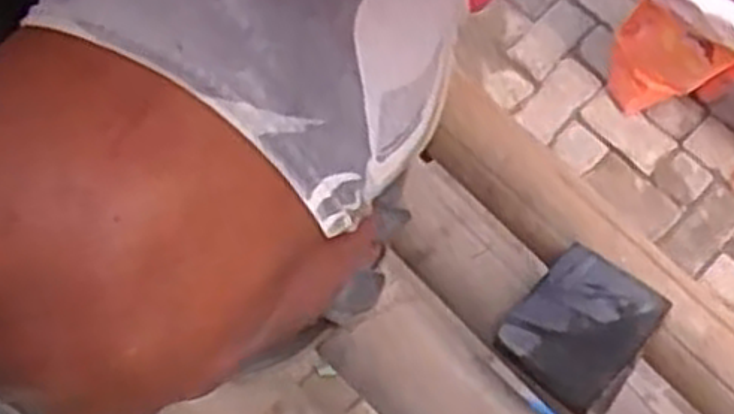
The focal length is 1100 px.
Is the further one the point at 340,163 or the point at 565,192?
the point at 565,192

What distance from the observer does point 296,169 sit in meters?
0.356

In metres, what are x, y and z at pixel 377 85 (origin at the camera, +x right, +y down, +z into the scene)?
(0.004, -0.044, 0.400)

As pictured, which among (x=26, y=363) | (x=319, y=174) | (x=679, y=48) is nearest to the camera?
(x=26, y=363)

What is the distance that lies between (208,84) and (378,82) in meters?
0.082

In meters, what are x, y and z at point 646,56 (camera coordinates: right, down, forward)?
(0.545, -0.294, 2.172)

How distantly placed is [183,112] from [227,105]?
0.016 meters

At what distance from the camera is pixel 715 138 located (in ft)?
7.517

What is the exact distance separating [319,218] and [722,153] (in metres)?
2.059

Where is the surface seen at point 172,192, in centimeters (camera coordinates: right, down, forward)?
(-5.6, -0.4, 31.8)

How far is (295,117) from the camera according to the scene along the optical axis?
36.0 centimetres

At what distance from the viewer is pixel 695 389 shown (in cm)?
67.3

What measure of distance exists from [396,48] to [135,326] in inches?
6.14

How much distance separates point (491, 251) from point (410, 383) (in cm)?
9.7

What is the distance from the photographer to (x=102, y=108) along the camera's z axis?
1.068ft

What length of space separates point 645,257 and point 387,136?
333 millimetres

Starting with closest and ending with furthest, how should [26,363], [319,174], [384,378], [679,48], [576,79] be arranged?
1. [26,363]
2. [319,174]
3. [384,378]
4. [679,48]
5. [576,79]

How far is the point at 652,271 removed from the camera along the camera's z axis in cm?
68.6

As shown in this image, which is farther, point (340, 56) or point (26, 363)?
point (340, 56)

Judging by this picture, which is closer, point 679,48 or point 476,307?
point 476,307

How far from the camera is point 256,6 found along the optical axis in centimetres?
36.8

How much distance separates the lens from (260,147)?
1.135ft

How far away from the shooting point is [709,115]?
229.6 cm
